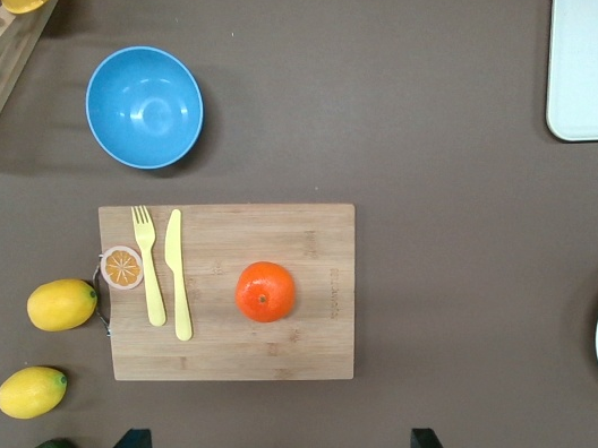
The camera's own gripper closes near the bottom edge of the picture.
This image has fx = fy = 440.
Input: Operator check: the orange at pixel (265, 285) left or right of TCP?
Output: Left, I think.
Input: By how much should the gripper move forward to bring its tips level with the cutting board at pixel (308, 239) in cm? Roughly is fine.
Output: Around 41 cm forward.
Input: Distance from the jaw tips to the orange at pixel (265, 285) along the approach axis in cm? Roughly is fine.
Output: Something like 36 cm.
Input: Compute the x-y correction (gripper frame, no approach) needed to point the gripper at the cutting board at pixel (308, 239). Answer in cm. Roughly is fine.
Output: Correction is 1 cm to the right and 7 cm up.
